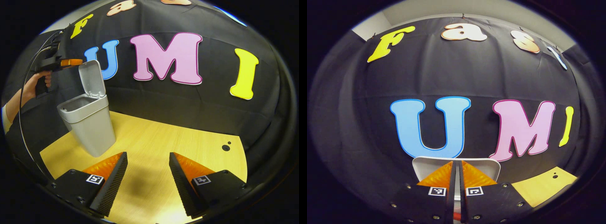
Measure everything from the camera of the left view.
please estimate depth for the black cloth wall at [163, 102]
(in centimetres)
58.1 centimeters

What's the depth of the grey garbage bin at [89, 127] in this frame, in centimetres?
34.1 centimeters

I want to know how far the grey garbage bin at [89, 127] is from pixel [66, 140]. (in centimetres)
39.8 centimeters

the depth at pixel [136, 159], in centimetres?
41.1 centimeters

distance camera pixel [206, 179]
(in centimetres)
5.9 centimeters

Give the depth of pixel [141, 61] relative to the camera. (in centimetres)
46.8 centimeters

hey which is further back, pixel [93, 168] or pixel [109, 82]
pixel [109, 82]

